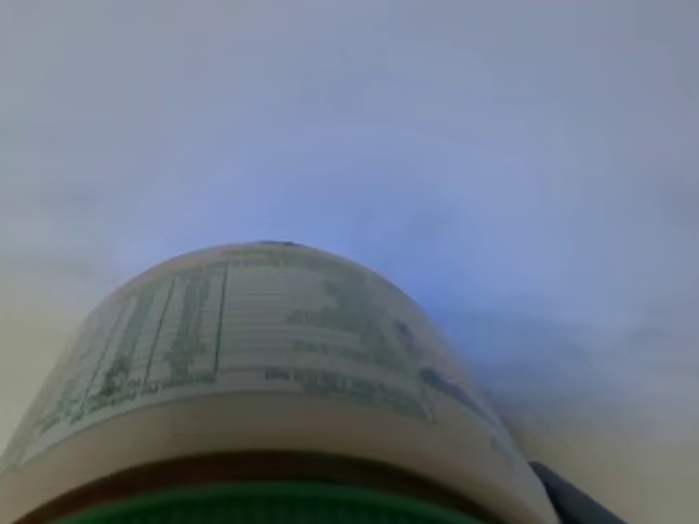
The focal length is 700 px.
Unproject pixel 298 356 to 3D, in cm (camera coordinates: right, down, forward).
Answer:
(-0.6, 1.0, 7.6)

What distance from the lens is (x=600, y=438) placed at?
0.652 feet

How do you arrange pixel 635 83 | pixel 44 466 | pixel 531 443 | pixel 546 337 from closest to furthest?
pixel 44 466, pixel 635 83, pixel 546 337, pixel 531 443

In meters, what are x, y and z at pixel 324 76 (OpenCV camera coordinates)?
(-0.005, -0.036, 0.140)

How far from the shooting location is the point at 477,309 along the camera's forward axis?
0.175 meters

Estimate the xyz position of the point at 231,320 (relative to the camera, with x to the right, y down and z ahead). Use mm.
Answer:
(-14, 7, 82)

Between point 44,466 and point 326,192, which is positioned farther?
point 326,192

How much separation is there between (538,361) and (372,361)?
0.112m

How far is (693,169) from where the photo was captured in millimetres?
148

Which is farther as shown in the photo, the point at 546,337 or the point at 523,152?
the point at 546,337

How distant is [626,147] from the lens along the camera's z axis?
146mm

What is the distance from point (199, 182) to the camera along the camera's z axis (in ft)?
0.515

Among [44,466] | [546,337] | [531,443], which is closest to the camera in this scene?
[44,466]

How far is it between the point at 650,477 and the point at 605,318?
0.206ft

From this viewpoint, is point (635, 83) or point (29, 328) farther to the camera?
point (29, 328)

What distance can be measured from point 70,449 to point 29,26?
4.09 inches

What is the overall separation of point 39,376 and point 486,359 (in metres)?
0.131

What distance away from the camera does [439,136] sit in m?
0.147

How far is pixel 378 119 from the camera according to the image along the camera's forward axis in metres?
0.145

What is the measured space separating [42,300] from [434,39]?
0.403ft

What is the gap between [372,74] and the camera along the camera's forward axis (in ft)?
0.456

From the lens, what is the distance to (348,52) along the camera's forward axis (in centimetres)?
13.6

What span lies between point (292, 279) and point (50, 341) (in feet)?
0.425
